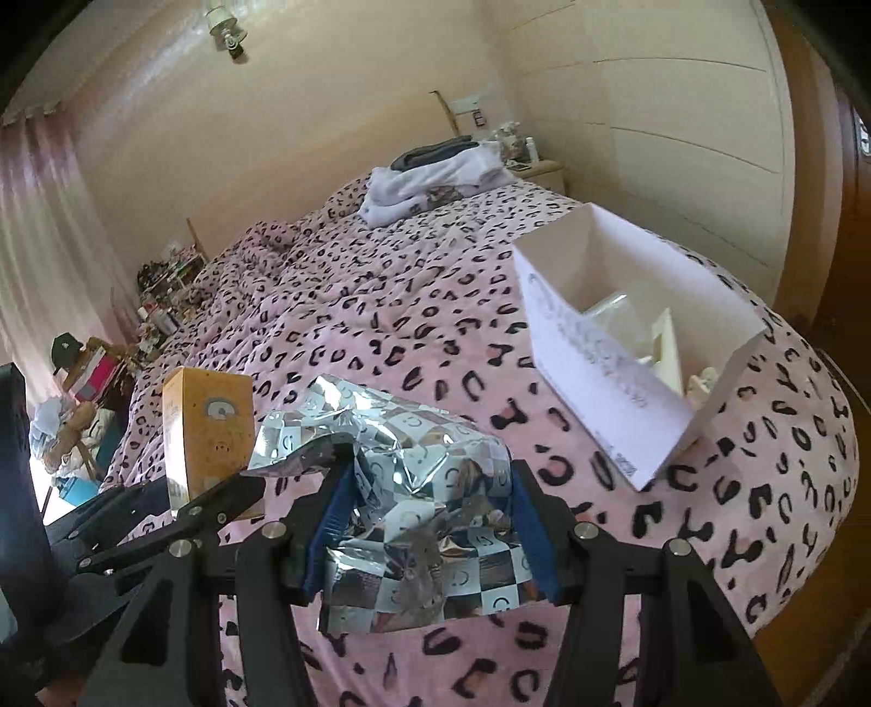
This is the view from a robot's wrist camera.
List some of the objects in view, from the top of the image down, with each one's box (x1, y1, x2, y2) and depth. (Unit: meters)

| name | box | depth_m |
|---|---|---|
| dark gray folded cloth | [391, 135, 479, 172] | 0.946 |
| white folded blanket | [359, 146, 516, 228] | 0.996 |
| wooden nightstand | [511, 159, 566, 195] | 1.463 |
| white open box | [514, 204, 764, 490] | 0.299 |
| clear plastic package | [585, 292, 654, 365] | 0.288 |
| orange cardboard box | [162, 368, 255, 515] | 0.143 |

